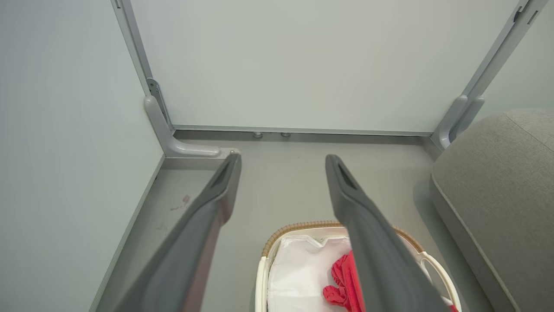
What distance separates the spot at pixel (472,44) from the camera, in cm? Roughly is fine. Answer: roughly 57 cm
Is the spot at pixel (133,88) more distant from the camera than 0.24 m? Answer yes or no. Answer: yes
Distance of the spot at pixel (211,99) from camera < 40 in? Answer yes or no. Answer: yes
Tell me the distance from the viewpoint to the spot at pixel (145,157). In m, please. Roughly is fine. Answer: roughly 0.50 m
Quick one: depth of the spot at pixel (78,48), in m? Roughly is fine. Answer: roughly 0.30 m
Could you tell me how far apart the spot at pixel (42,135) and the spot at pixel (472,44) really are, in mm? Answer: roughly 942 mm
